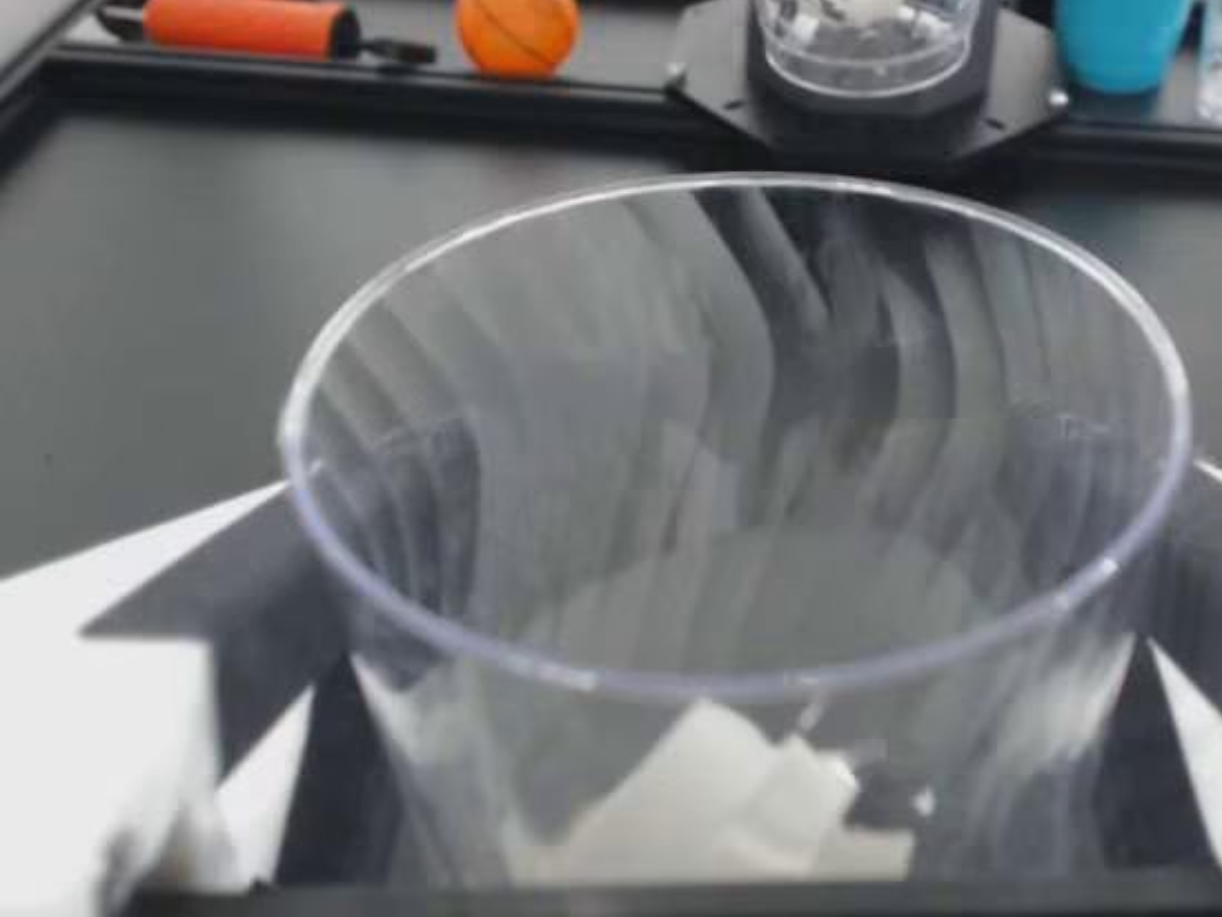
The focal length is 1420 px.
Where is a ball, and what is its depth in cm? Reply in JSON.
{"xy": [517, 14], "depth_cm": 70.4}
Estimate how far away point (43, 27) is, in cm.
74.0
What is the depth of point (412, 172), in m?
0.661
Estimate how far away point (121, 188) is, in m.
0.644
